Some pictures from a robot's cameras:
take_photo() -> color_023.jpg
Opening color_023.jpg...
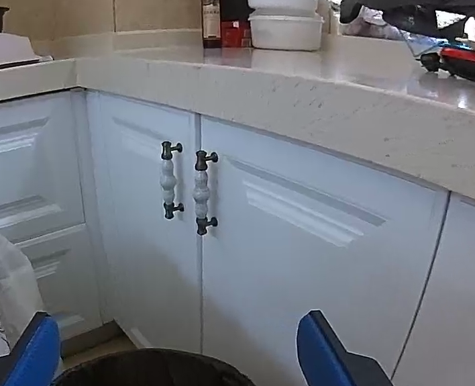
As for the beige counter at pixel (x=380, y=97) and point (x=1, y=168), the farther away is point (x=1, y=168).
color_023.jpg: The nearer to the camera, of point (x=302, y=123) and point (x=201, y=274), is point (x=302, y=123).
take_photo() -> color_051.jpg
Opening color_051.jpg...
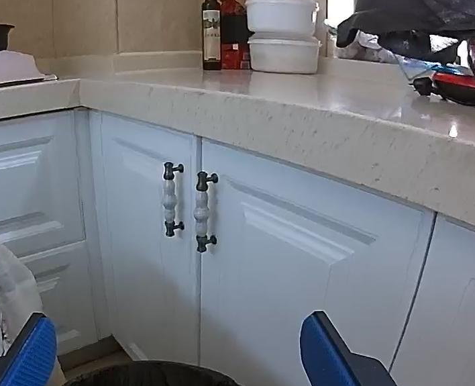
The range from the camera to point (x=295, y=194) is 18.0 inches.
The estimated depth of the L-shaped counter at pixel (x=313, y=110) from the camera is 14.8 inches.
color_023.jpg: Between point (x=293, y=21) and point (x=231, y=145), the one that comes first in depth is point (x=231, y=145).
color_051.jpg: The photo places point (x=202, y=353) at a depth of 27.1 inches.
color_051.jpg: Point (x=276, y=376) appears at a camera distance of 21.3 inches.
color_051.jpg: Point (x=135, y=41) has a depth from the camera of 37.0 inches.
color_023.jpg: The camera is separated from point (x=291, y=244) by 18.3 inches.
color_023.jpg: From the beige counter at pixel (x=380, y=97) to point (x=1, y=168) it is 28.6 inches.
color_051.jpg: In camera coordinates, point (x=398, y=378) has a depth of 15.2 inches.
